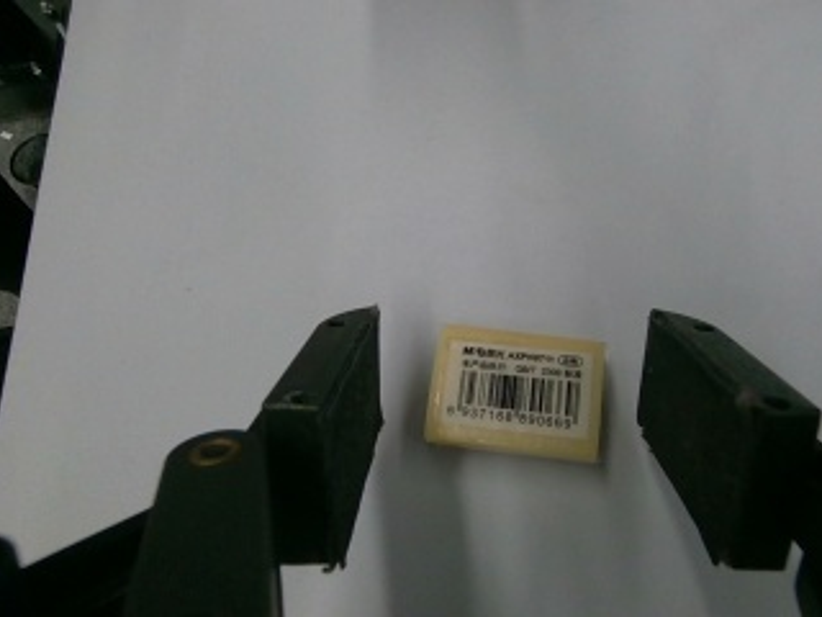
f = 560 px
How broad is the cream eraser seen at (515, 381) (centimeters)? It's about 2.2 cm across.
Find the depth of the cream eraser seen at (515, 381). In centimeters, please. Around 10.5 cm.
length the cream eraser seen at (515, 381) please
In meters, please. I'd guess 0.031 m.
